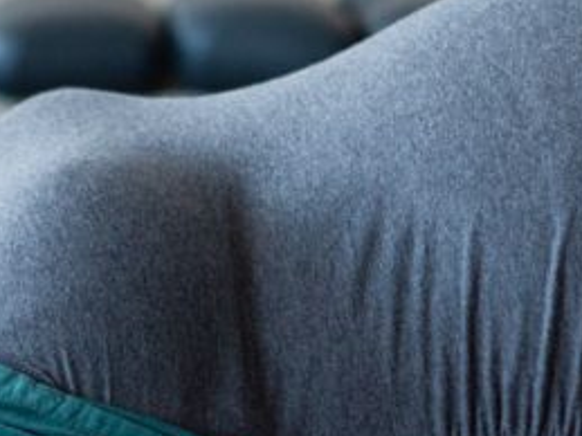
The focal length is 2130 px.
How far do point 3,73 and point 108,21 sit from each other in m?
0.16

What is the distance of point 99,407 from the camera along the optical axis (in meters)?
1.10

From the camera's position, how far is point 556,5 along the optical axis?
1.19 m

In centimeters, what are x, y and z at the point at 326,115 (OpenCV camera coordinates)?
(2, -6, 120)

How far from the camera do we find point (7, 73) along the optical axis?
9.24ft

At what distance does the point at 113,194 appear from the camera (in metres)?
1.15

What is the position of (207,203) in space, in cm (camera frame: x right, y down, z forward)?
(-5, -1, 117)

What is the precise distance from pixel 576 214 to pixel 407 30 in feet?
0.59

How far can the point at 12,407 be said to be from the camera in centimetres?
110

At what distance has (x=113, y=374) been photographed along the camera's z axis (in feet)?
3.66

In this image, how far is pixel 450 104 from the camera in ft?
3.82

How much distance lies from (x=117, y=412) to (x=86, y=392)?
22 mm

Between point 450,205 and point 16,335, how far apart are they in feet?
0.79

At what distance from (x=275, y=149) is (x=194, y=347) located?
0.43 feet

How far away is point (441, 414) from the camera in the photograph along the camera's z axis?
1135 millimetres

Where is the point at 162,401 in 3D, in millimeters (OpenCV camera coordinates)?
(-68, 97, 1122)

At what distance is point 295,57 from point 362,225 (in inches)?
67.3

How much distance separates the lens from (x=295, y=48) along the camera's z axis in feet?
9.35
